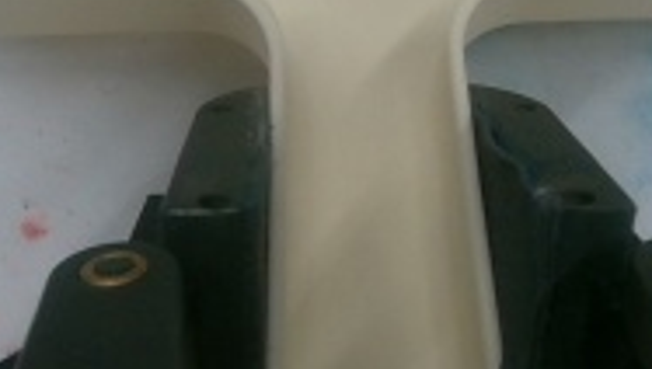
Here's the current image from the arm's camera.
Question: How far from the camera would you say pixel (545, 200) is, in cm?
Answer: About 7.4cm.

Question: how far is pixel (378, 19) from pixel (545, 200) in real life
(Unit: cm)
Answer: About 5.0cm.

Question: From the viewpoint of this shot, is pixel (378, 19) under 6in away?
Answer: Yes.

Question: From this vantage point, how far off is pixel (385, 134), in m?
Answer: About 0.109m.

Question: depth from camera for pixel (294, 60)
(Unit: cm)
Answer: About 11.4cm.

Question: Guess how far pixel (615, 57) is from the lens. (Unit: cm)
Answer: About 13.3cm.

